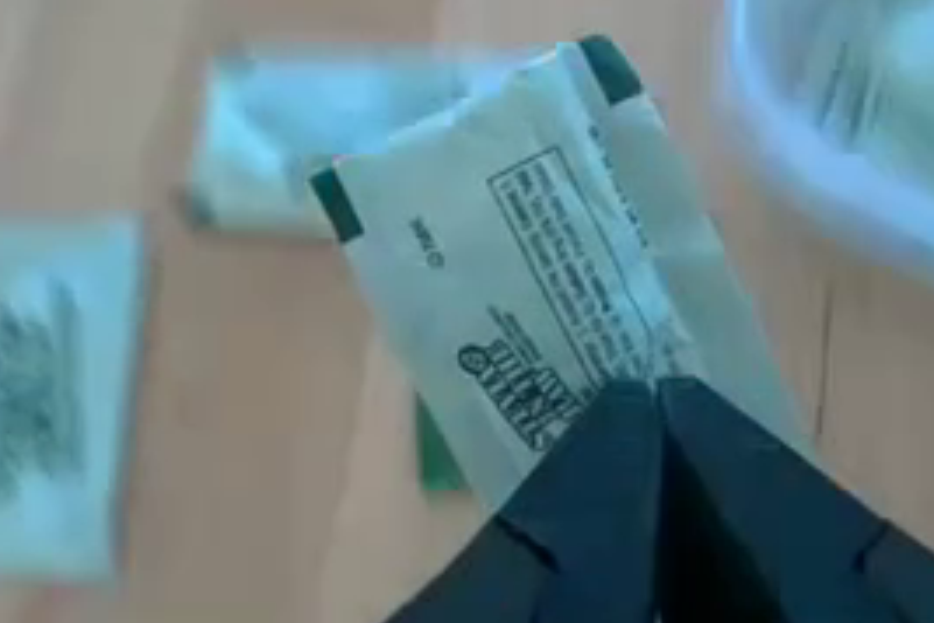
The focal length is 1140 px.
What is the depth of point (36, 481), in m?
0.194
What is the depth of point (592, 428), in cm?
9.1
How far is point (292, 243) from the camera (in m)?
0.198
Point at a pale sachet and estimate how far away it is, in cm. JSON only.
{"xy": [54, 281], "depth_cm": 20.3}
